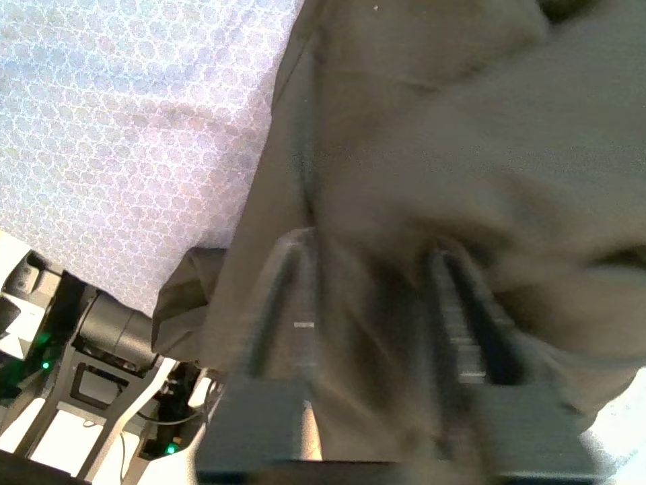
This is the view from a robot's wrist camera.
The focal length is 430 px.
the point at (288, 27) z distance from camera (meters) ... 0.192
the point at (137, 96) camera range (meters) ... 0.198
the point at (641, 336) → the point at (97, 401) length (meters) ... 0.723
more distant of the point at (189, 86) / the point at (97, 401) ... point at (97, 401)
depth of the point at (427, 178) (meters) ... 0.128
depth to the point at (641, 336) (meters) ... 0.138
measured depth of the point at (355, 93) (meters) ... 0.144
